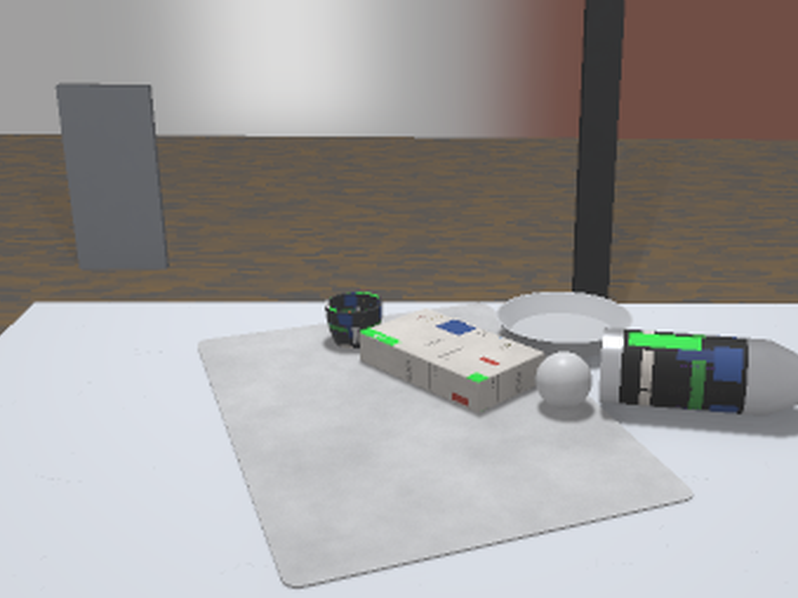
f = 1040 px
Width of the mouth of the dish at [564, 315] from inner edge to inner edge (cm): 12 cm
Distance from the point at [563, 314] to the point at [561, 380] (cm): 20 cm
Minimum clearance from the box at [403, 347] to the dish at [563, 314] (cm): 2 cm
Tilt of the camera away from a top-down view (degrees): 69 deg
